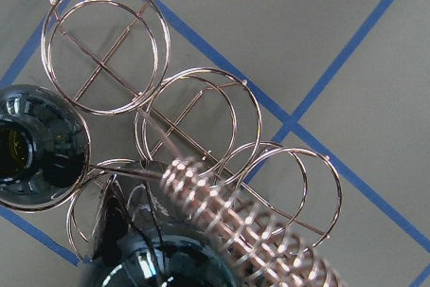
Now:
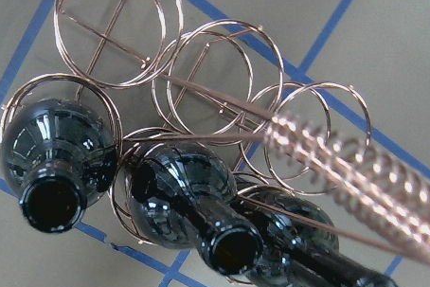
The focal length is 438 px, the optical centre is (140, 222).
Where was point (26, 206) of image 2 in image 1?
moved
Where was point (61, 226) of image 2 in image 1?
moved
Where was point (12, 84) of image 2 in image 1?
hidden
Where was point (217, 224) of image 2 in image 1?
moved
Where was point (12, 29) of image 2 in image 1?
[9, 47]
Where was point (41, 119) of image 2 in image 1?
moved
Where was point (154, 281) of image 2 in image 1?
out of view
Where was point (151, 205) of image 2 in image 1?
moved
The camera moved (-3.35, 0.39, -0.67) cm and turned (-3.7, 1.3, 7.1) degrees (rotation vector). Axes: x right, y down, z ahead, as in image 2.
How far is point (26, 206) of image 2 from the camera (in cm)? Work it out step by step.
Match in image 1: it moved, so can't triangulate
Depth: about 18.2 cm
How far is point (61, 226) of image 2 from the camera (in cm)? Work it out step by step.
Match in image 1: it moved, so can't triangulate
Depth: about 18.6 cm
